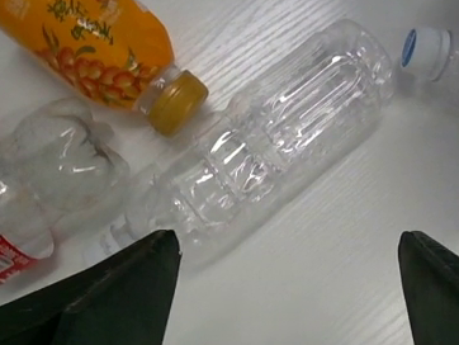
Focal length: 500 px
[request] Tell me the actual length of the gold cap at pixel x=184, y=95. Round it.
[reply] ~4 centimetres
[request] How wide does the hand have to open to take the gold cap at pixel x=184, y=95? Round it.
[reply] ~2 centimetres
[request] Guess how far the orange-filled bottle at pixel x=57, y=6 is from the lens. Round it.
[reply] ~26 centimetres
[request] Estimate how far from the lens the gold cap at pixel x=184, y=95 is. Round it.
[reply] ~29 centimetres
